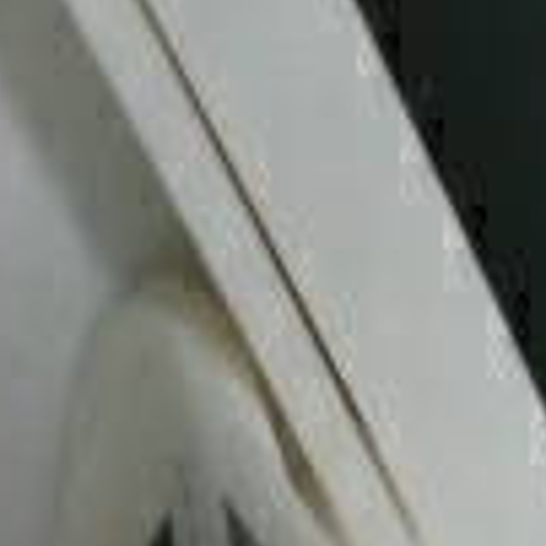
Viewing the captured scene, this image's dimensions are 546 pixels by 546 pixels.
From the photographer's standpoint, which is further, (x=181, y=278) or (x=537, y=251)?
(x=537, y=251)

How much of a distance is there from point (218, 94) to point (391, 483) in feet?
0.138

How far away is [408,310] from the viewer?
0.408 feet

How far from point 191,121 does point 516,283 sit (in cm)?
7.3

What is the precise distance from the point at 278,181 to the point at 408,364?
0.082 feet

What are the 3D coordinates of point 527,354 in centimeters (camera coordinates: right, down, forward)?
(4.6, 0.8, 16.3)

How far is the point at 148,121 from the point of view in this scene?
11.2 centimetres

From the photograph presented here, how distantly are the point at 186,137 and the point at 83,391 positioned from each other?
3.7cm

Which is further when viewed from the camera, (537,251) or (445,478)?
(537,251)

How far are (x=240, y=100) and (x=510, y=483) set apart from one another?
0.054 m

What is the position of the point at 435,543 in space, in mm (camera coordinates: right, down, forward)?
(24, 23, 131)

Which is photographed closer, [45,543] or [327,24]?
[327,24]

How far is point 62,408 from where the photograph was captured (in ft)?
0.465

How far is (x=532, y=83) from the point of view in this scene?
155mm

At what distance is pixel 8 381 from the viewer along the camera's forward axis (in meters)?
0.139

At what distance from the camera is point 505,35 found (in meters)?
0.152

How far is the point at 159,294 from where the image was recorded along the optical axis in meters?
0.134

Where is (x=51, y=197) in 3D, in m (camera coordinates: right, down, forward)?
(-0.036, -0.007, 0.135)

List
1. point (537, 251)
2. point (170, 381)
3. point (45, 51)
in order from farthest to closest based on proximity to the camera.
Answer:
point (537, 251)
point (45, 51)
point (170, 381)

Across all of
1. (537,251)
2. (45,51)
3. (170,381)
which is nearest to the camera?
(170,381)

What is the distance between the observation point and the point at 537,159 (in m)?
0.157

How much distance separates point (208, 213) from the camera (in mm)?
116

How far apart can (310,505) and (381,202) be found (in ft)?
0.088
